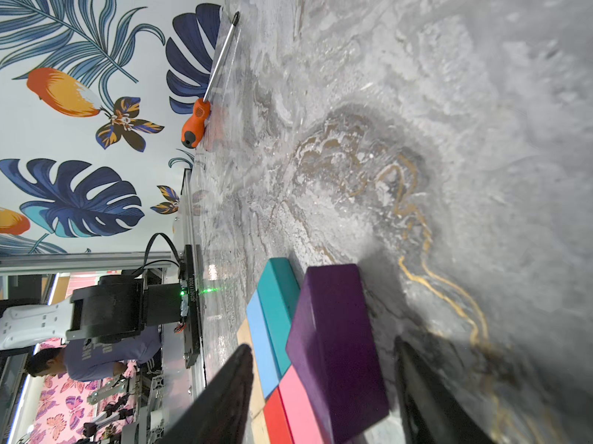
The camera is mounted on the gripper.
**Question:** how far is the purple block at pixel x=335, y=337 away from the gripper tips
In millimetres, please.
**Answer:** approx 11 mm

